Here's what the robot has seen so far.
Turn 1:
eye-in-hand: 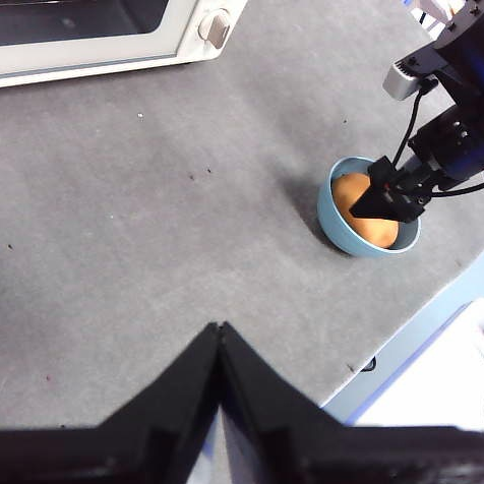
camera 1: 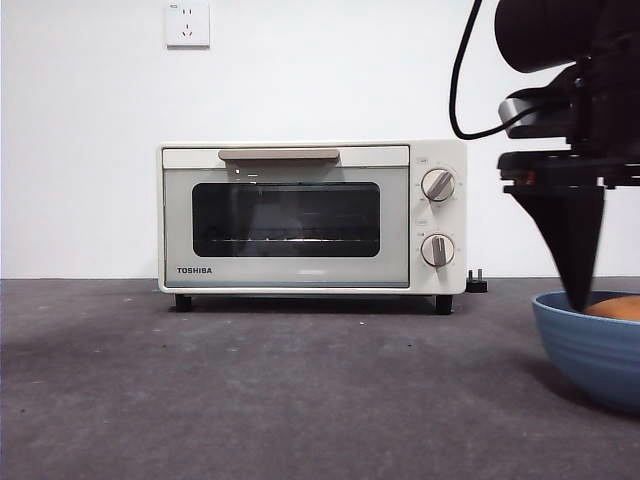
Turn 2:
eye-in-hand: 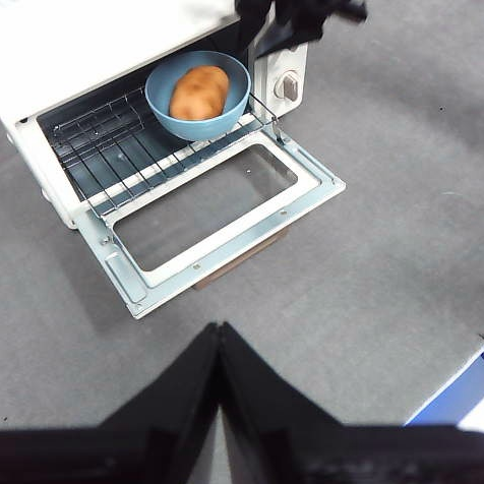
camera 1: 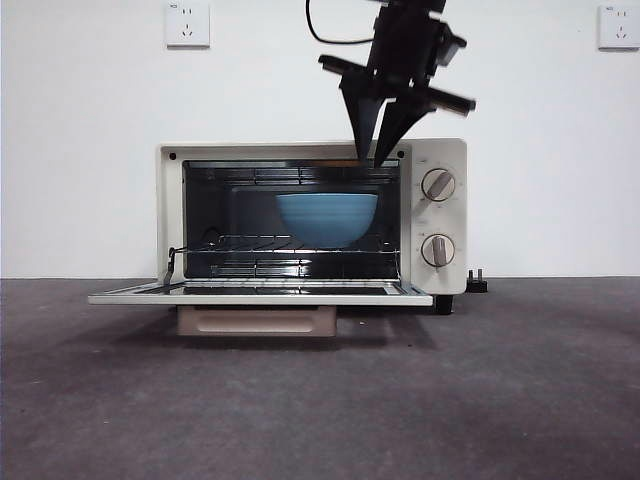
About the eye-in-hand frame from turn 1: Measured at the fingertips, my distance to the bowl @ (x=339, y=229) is 14.8 inches.
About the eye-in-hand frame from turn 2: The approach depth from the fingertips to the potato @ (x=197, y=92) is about 17.4 inches.
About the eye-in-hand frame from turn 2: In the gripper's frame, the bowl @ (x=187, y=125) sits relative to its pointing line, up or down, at 0.6 inches up.
